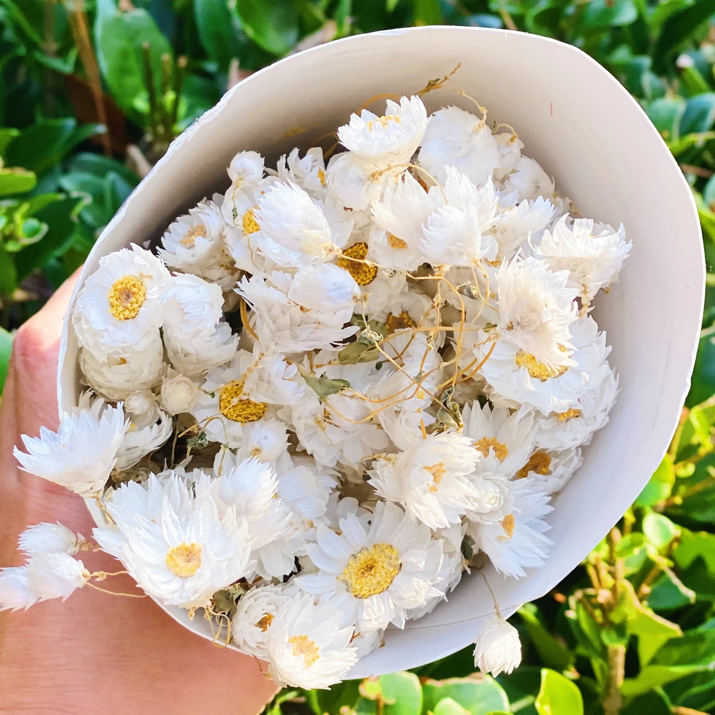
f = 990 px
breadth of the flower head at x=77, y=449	18 mm
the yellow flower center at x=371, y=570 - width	11 mm
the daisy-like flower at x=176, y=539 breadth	24 mm
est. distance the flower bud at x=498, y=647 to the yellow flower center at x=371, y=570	25 mm
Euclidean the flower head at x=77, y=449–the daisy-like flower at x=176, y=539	21 mm
